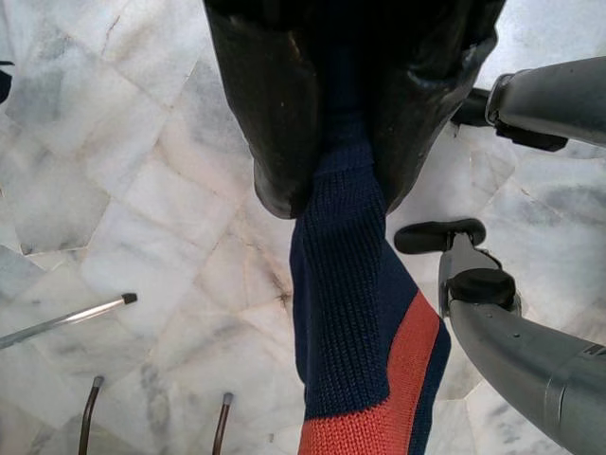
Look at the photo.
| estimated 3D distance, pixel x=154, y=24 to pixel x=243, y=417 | 0.985 meters. |
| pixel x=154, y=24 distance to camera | 0.775 meters. |
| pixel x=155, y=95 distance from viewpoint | 0.814 meters. |
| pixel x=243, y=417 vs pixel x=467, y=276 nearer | Pixel x=467, y=276. |
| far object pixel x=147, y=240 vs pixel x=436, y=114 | Pixel x=147, y=240. |
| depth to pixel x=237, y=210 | 0.861 meters. |
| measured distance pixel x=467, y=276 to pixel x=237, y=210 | 0.532 meters. |
